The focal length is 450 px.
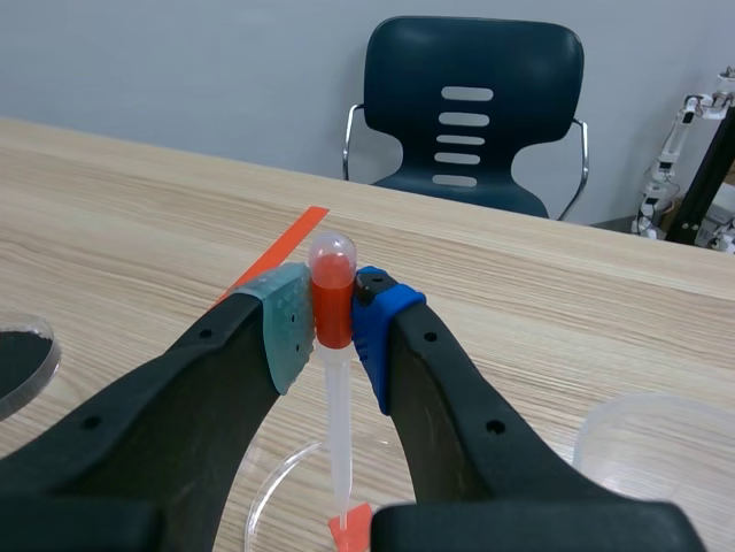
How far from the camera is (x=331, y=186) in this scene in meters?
0.469

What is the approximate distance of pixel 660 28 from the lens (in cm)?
119.6

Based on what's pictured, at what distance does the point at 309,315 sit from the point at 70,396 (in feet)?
0.714

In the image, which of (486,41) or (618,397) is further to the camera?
(486,41)

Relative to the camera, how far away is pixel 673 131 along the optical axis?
137.7 cm

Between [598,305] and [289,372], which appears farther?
[598,305]

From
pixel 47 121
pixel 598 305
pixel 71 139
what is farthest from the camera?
pixel 47 121

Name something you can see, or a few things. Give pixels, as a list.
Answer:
- clear petri dish (275, 492)
- clear dropper (334, 303)

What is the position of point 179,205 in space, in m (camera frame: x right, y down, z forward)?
(-0.188, -0.066, 0.432)

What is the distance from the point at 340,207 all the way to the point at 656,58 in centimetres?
128.2

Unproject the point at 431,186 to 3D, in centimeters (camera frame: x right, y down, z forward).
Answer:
(13.7, -20.9, 108.3)

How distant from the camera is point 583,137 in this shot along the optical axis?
36.76 inches

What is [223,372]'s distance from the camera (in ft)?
0.272

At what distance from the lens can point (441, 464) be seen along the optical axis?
70mm

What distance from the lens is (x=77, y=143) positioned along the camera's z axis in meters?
0.545

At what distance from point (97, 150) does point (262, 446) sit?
467mm

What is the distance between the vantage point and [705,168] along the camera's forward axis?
144.8cm

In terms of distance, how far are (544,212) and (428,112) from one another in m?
0.346
